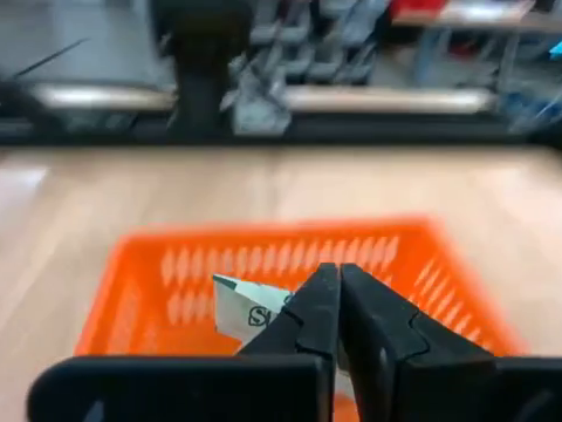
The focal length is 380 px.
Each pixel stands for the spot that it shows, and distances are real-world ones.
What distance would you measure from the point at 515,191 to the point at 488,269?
0.120 m

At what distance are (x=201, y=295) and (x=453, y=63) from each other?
3.839m

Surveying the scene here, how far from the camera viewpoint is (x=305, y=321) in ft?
0.227

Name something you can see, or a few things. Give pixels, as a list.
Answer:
- paper [256, 315]

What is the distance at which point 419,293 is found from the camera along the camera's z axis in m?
0.186

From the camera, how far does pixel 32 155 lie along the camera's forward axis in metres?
0.361

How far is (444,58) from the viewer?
3.513 metres

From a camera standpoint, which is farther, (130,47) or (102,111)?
(130,47)

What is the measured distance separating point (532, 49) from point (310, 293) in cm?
433.4

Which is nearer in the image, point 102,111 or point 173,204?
point 173,204

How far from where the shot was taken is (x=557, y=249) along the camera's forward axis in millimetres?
262

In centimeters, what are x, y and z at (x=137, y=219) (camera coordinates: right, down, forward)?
(-10.4, 0.6, 28.3)

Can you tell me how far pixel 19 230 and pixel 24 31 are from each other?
162.71 inches

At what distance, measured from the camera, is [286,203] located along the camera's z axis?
304 mm

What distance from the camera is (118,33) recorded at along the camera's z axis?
3.557 meters

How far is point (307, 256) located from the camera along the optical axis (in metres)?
0.190

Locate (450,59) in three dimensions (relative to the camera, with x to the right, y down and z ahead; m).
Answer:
(1.599, -1.432, 3.498)
